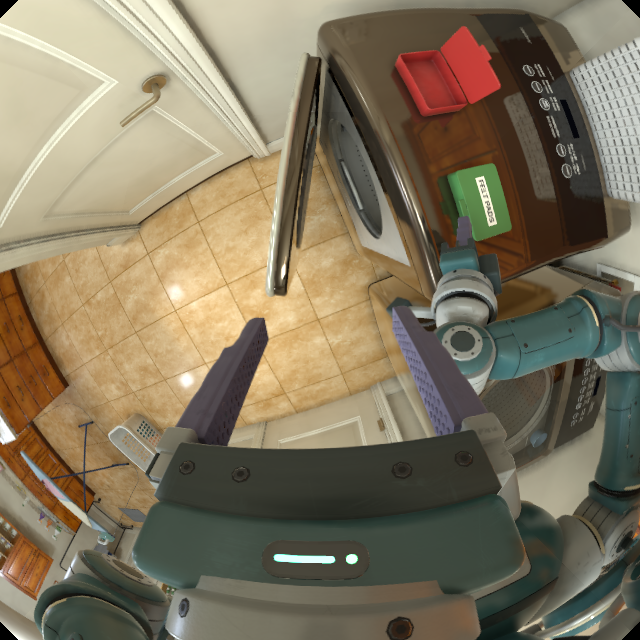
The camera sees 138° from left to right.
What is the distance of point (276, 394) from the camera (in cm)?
178.2

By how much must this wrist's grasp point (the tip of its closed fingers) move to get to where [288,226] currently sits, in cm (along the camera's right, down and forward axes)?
(-6.6, -18.1, 31.4)

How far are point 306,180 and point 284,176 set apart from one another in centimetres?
13.9

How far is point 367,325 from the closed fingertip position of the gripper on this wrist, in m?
1.48

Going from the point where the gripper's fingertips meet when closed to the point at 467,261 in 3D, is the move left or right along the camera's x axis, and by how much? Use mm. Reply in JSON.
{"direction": "right", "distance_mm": 138}

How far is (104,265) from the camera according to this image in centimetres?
141.1

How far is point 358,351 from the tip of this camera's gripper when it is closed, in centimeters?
154.6

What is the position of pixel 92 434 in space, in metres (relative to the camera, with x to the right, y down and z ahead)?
(-2.545, 1.281, 1.994)

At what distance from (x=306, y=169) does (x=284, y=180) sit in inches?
5.66

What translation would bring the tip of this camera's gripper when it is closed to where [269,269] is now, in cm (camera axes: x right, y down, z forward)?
(-10.5, -10.1, 33.9)

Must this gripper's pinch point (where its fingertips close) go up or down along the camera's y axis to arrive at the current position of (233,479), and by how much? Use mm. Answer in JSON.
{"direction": "down", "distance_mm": 35}

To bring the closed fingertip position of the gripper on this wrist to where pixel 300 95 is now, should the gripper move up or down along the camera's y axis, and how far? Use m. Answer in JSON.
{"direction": "up", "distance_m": 0.442}

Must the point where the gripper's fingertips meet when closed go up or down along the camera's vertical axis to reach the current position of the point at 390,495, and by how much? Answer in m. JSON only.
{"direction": "down", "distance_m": 0.034}

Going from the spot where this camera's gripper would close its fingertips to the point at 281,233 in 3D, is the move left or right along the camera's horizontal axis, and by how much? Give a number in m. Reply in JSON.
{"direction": "left", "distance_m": 0.080}

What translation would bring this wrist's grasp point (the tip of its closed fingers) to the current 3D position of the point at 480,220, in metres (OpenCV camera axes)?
(0.281, -0.180, 0.223)

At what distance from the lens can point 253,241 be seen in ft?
4.67

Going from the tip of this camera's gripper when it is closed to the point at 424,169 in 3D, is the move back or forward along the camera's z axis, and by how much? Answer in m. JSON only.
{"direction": "forward", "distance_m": 0.239}

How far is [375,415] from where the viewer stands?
151.6cm

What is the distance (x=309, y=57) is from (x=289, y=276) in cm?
49.4

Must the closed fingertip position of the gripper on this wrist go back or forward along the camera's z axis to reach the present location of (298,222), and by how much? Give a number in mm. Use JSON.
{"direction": "forward", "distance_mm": 440}
